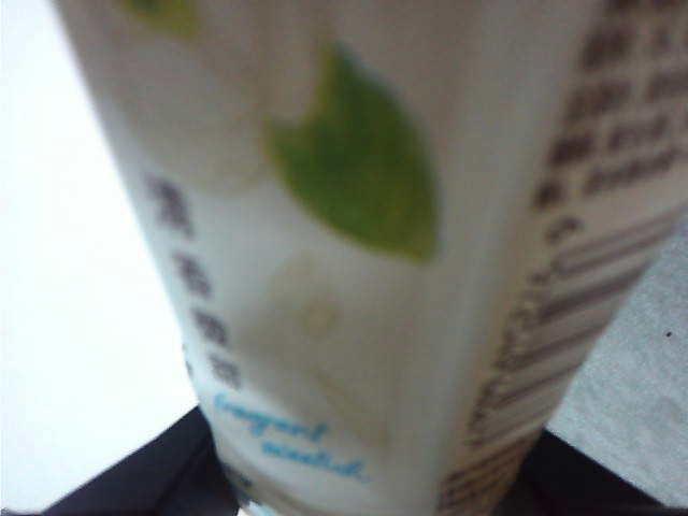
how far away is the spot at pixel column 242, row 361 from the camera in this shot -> 69 mm
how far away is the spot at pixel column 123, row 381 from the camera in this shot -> 665 mm
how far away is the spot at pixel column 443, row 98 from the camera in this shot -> 57 mm
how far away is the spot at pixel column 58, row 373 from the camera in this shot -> 596 mm
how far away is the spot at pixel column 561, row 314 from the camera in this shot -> 90 mm
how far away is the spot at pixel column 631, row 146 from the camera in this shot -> 61 mm
